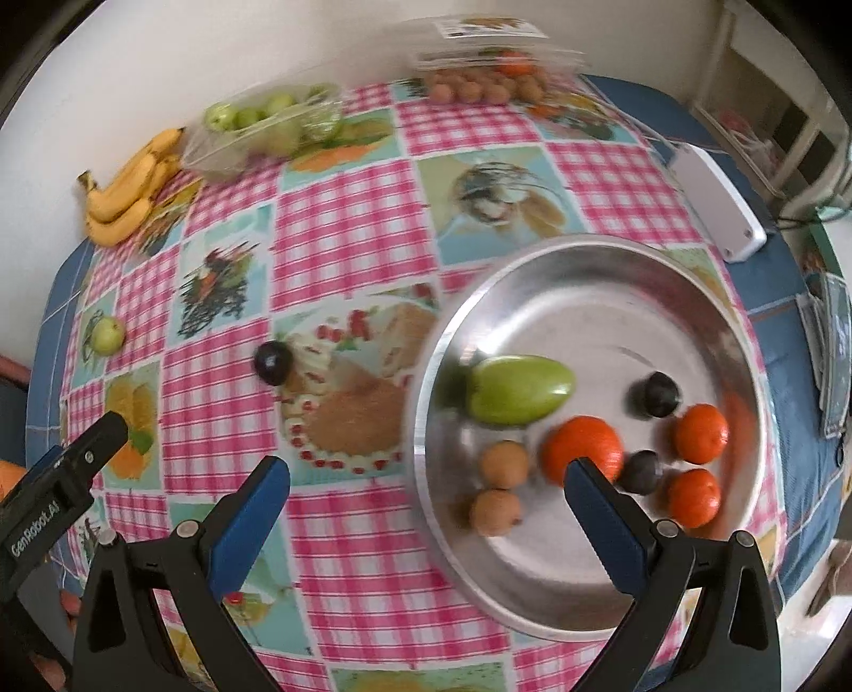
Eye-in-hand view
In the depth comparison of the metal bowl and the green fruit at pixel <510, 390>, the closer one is the green fruit.
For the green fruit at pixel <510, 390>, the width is 1.3 inches.
